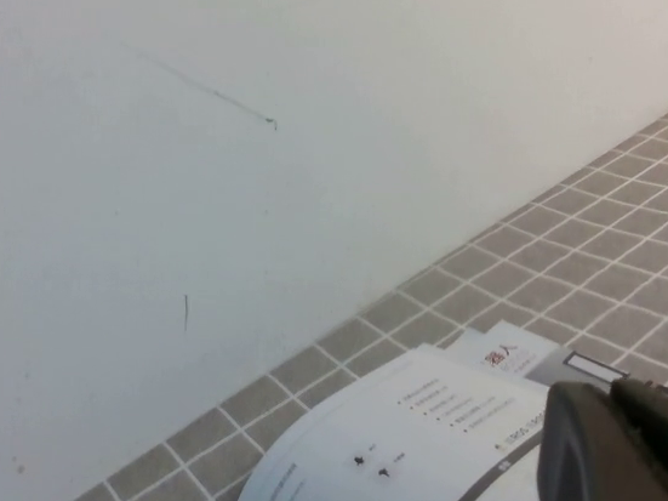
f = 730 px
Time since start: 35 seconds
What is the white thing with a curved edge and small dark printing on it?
It looks like a printed sheet of white paper or card.
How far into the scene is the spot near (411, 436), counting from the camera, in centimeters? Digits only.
45.8
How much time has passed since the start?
35 seconds have passed since the start.
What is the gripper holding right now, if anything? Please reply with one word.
Unclear
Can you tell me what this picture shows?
A tilted view shows printed white and grey papers lying on a grey tiled surface beside a plain pale wall, with a dark blurry shape in the lower right corner.
